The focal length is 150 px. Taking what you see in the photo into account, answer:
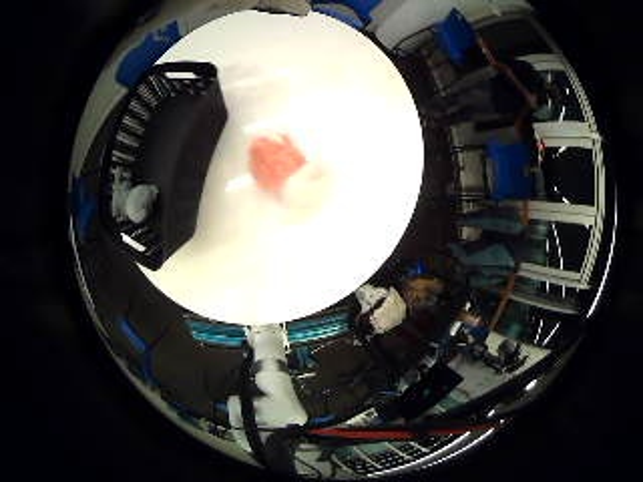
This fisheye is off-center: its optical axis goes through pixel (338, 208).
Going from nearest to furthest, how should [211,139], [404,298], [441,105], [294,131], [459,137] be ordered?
[211,139] < [294,131] < [404,298] < [441,105] < [459,137]

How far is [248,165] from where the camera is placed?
0.939ft

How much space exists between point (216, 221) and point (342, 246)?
31.0 centimetres

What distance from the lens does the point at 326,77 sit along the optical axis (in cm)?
33.5

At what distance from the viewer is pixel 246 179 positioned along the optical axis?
0.942 feet

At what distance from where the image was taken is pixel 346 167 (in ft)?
1.228

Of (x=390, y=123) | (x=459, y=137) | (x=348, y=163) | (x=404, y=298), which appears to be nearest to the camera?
(x=348, y=163)

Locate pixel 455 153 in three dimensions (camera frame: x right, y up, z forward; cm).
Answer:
(164.7, 73.4, 176.2)

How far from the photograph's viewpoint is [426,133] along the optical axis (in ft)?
5.448

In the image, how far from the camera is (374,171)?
0.408 meters

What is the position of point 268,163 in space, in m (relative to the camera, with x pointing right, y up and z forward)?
(-0.120, 0.067, 0.227)

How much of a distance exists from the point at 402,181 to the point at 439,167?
1767mm

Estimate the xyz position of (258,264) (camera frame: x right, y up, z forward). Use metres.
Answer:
(-0.192, -0.138, 0.305)

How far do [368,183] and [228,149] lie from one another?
0.356 m

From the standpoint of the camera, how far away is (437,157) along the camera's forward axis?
173.5 centimetres

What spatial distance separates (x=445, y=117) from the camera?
50.53 inches

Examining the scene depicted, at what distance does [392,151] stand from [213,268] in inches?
22.56

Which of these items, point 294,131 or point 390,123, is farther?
point 390,123

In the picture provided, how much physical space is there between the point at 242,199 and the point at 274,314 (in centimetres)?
30.4

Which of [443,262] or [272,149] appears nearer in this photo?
[272,149]

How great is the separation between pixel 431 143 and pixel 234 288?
2.242 m

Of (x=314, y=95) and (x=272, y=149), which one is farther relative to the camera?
(x=314, y=95)

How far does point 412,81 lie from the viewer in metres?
1.537
